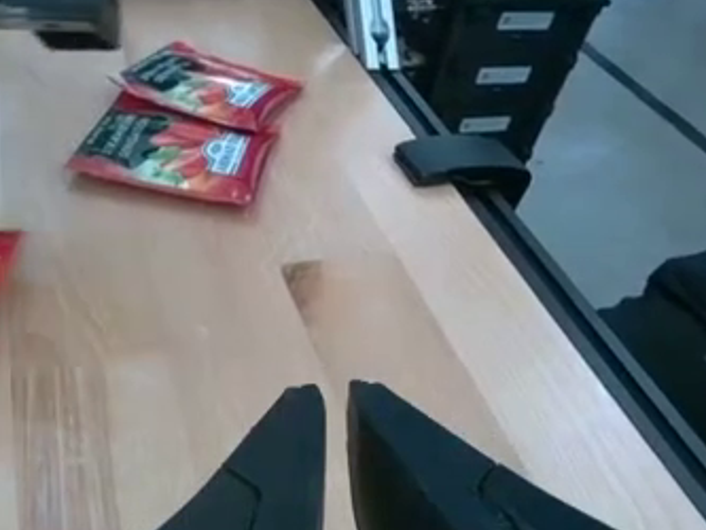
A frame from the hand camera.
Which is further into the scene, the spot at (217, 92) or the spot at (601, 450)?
spot at (217, 92)
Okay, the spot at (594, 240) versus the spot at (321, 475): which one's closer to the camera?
spot at (321, 475)
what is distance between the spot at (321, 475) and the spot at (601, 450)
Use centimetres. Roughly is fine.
17
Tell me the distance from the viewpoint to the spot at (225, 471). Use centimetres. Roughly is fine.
7
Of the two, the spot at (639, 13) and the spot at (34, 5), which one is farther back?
spot at (639, 13)
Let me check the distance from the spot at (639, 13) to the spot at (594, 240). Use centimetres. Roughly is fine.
161
